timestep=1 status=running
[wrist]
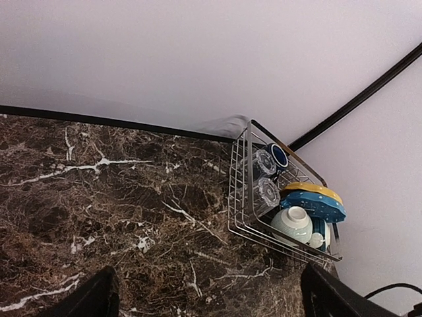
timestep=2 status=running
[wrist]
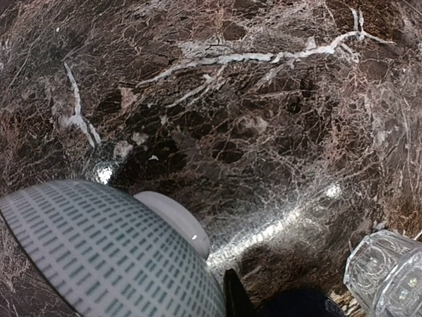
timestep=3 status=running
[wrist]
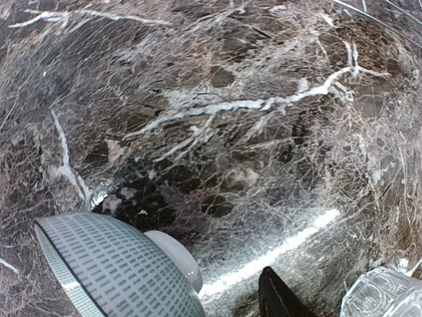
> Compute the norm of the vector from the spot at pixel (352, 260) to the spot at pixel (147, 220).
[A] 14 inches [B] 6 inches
[B]
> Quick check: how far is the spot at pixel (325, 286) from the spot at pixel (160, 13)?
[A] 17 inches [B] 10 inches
[B]
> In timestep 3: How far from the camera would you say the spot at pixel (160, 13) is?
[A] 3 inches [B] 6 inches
[B]
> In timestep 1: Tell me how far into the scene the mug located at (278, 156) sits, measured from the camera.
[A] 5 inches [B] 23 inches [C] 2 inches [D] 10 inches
[B]
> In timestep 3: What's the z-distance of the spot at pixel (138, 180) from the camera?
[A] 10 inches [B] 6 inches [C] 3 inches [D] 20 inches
[B]
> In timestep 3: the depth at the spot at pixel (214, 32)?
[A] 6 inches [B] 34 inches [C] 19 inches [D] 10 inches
[A]
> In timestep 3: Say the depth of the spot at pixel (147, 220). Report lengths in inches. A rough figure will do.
6 inches
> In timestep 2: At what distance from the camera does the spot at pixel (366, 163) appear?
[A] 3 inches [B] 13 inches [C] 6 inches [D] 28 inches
[C]
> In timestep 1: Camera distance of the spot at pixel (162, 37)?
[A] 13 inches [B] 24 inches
[A]
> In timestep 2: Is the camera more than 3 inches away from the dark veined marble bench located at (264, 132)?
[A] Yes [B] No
[A]
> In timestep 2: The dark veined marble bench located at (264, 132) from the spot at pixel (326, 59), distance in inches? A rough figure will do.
3 inches
